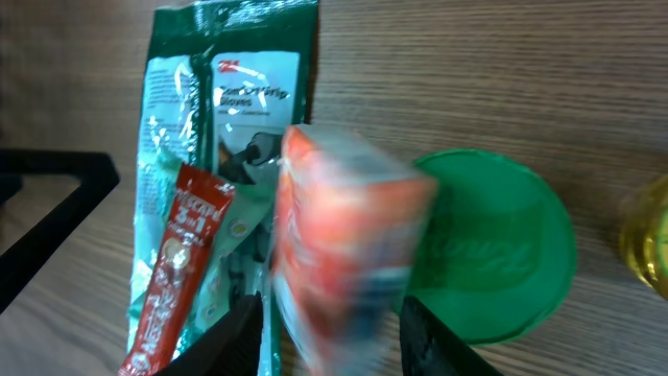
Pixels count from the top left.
(1) Were both items moved onto the same ray from the camera without changing their distances, which would be the occluder, the yellow bottle seen at [643, 236] or the mint-green packet seen at [228, 59]?
Solution: The yellow bottle
(2) Which appears later when sweeping across the photo from right to left, the yellow bottle seen at [643, 236] or the mint-green packet seen at [228, 59]?
Solution: The mint-green packet
(3) If the image were flipped left-to-right, on which side of the mint-green packet seen at [228, 59] would the yellow bottle seen at [643, 236] be, right or left?
Solution: Left
